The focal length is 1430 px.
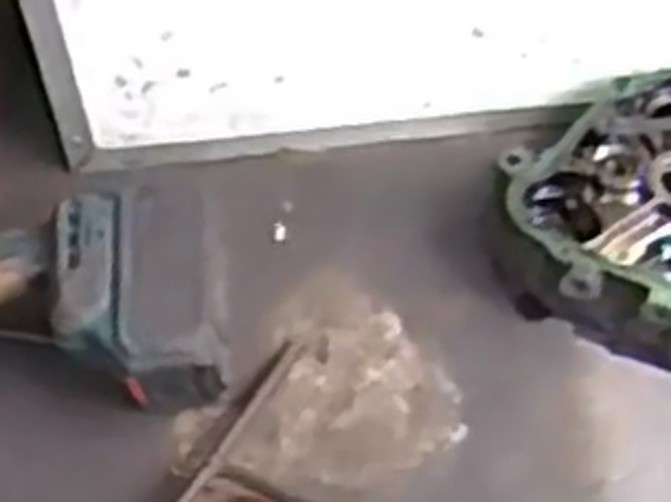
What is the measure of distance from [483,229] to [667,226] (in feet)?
0.344

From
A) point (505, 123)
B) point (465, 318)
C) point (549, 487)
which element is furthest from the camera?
point (505, 123)

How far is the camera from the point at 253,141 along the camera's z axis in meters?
0.888

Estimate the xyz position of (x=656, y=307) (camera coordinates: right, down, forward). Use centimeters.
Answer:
(16.8, 3.0, 75.0)

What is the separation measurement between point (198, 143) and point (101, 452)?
205 millimetres

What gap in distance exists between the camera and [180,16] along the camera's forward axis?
32.31 inches

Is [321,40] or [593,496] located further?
[321,40]

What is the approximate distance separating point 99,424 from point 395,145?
10.02 inches

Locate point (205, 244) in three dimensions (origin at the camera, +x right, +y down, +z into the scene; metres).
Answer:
(-0.069, -0.003, 0.759)

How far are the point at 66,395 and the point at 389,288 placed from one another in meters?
0.196

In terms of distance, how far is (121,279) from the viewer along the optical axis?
749 millimetres

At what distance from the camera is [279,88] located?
0.863 metres

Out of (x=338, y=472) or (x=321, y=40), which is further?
(x=321, y=40)

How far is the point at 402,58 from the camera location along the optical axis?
2.790 ft

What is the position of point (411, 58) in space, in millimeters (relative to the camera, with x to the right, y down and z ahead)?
(44, -113, 851)

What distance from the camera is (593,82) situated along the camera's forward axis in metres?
0.866

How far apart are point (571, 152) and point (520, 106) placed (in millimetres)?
77

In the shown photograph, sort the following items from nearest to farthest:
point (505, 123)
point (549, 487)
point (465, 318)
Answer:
point (549, 487) < point (465, 318) < point (505, 123)

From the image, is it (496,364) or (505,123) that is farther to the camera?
(505,123)

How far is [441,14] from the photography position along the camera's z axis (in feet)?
2.727

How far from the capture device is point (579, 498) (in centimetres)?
72.8

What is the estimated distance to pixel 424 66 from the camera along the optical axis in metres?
0.857

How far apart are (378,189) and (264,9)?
5.02 inches
